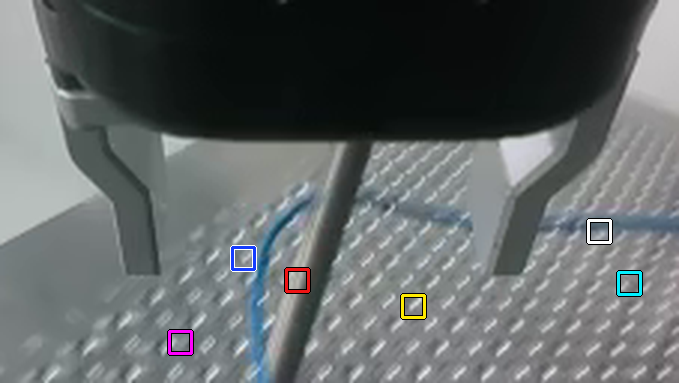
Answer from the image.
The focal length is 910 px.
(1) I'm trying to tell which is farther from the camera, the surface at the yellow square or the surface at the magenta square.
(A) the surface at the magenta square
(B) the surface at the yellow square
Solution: (B) the surface at the yellow square
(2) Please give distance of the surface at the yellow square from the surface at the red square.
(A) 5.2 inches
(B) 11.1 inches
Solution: (A) 5.2 inches
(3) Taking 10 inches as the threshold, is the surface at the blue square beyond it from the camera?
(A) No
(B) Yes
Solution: (B) Yes
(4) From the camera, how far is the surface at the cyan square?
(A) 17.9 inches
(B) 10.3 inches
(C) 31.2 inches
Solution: (A) 17.9 inches
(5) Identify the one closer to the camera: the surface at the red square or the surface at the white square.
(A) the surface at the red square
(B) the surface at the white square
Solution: (A) the surface at the red square
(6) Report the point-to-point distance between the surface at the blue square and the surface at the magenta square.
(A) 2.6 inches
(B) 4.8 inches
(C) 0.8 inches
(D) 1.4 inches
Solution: (A) 2.6 inches
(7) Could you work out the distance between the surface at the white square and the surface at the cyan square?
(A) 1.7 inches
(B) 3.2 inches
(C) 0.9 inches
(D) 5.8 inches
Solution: (A) 1.7 inches
